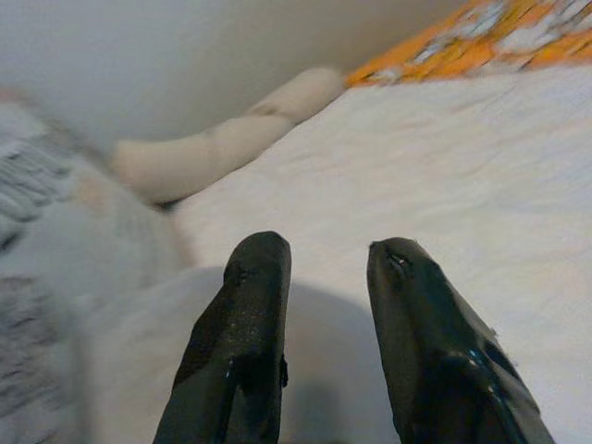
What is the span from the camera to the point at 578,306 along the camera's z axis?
326 millimetres

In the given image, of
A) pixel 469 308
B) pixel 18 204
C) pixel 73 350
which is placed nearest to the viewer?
pixel 469 308

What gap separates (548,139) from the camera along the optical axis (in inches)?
22.05

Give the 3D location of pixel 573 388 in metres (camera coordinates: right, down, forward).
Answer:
(0.199, 0.122, 0.275)

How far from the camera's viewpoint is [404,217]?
0.55 meters

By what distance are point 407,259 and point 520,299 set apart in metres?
0.34

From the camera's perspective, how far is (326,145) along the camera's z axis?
0.91 meters

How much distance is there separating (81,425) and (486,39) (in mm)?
1184

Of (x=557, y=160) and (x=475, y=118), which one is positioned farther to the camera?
(x=475, y=118)

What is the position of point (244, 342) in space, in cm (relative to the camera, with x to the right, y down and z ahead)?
(-0.9, 2.0, 6.2)

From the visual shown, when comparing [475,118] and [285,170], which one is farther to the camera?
[285,170]

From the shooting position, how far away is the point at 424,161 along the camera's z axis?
0.67 metres

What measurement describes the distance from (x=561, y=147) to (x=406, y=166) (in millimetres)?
232

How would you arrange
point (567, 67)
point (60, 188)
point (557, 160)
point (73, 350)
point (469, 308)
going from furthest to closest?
point (567, 67) → point (557, 160) → point (60, 188) → point (73, 350) → point (469, 308)

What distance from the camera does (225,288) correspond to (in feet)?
0.23

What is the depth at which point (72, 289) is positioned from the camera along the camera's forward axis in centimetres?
27.9

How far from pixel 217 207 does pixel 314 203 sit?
0.28 meters

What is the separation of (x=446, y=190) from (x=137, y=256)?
0.44 meters

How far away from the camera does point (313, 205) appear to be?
71.0cm

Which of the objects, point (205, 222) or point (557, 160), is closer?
point (557, 160)

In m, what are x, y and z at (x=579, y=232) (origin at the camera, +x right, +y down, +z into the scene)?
(0.293, 0.012, 0.395)

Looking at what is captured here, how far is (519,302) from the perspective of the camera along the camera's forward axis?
354 millimetres

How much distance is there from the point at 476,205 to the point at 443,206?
0.04 metres
